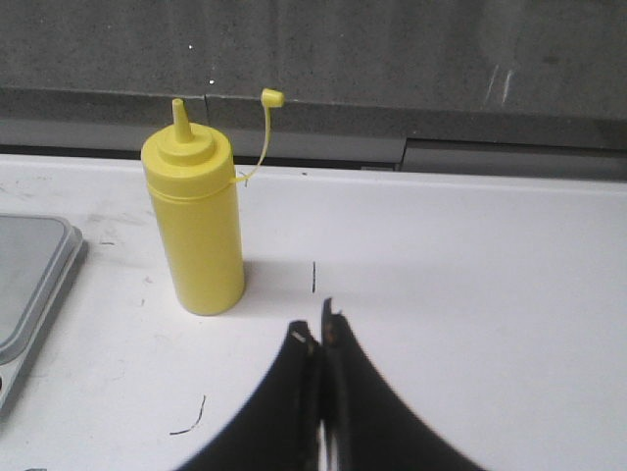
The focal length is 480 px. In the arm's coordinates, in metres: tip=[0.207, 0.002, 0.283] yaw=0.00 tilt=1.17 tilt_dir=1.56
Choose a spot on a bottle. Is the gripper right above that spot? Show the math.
Bottle: at (197, 221)
Going straight down, the gripper lands: below the image
Error right in the image ≈ -0.082 m
Error up in the image ≈ 0.187 m
Image right, in the arm's axes = (cos(yaw), sin(yaw)) = (cos(0.00), sin(0.00)) = (1.000, 0.000)
Image up, in the arm's axes = (-sin(yaw), cos(yaw)) = (0.000, 1.000)
Move = error right × image right + error up × image up = -0.082 × (1.000, 0.000) + 0.187 × (0.000, 1.000) = (-0.082, 0.187) m
Target = tip + move = (0.207, 0.002) + (-0.082, 0.187) = (0.125, 0.189) m
Length of the move = √((-0.082)² + 0.187²) = 0.204 m
Lined up (within 0.02 m)? 0.204 ≥ 0.02, so no
